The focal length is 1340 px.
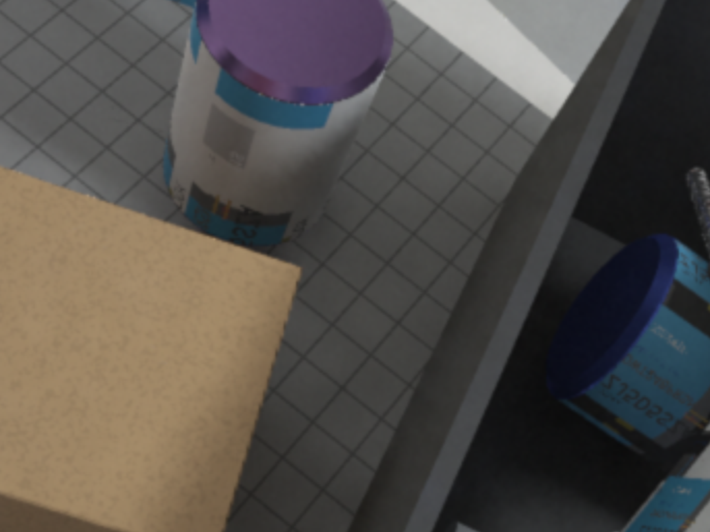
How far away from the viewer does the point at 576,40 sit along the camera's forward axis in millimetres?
1962

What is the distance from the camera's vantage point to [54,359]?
1.371ft

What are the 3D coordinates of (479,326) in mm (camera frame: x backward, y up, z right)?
(-431, -19, 40)

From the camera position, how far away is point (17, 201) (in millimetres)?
442

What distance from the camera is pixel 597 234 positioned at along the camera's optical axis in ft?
2.025

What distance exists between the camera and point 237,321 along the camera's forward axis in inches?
17.32

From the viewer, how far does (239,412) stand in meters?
0.424

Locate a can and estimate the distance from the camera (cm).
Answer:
(272, 90), 48.0 cm

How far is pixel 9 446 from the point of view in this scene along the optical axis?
401 millimetres

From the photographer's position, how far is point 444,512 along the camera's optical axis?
531 millimetres
